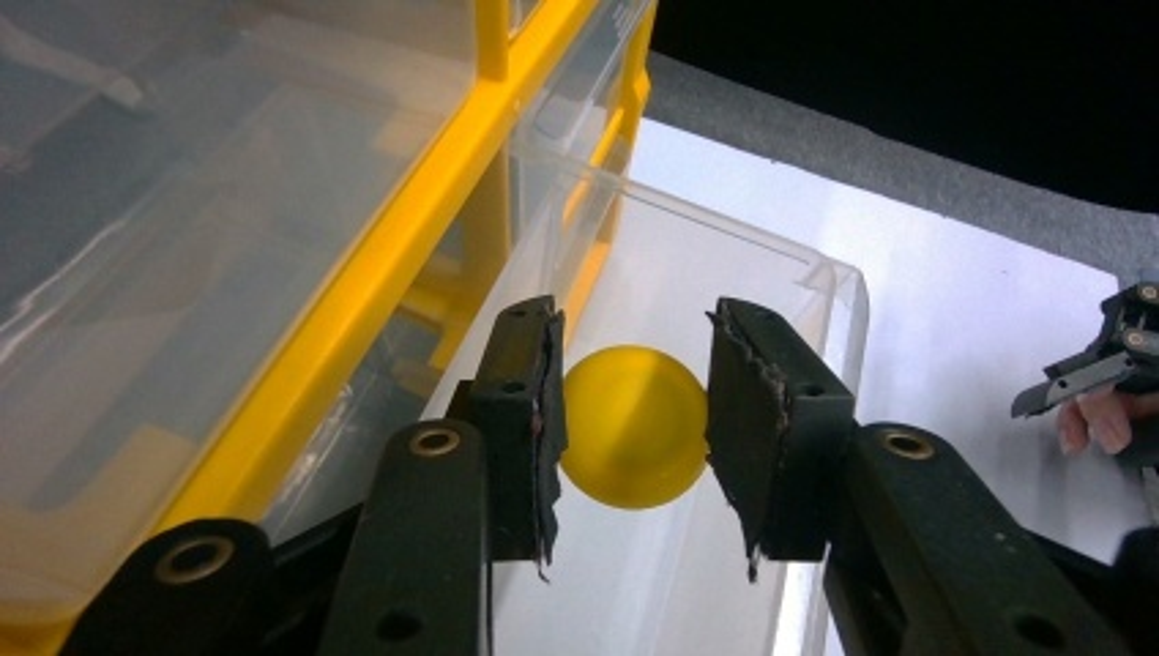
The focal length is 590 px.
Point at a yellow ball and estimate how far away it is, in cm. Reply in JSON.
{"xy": [635, 425], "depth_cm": 9.7}
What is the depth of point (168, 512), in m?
0.079
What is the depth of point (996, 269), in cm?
39.9
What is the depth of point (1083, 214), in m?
1.237
